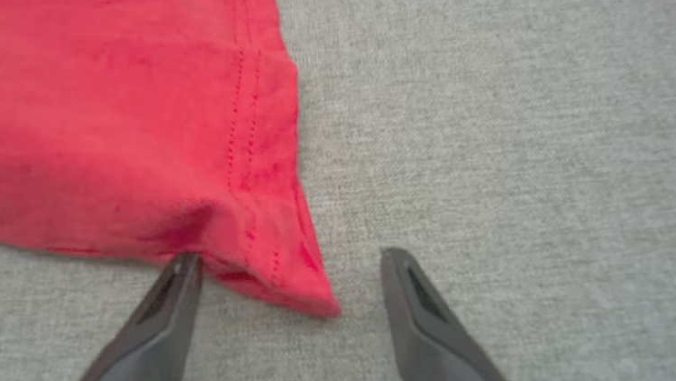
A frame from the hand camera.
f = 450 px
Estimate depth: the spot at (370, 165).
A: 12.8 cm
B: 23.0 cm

A

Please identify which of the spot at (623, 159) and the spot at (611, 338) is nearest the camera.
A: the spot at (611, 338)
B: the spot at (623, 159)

A

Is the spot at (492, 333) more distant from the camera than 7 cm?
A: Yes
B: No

A

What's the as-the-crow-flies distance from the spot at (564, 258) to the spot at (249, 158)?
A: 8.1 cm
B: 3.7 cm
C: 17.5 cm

A

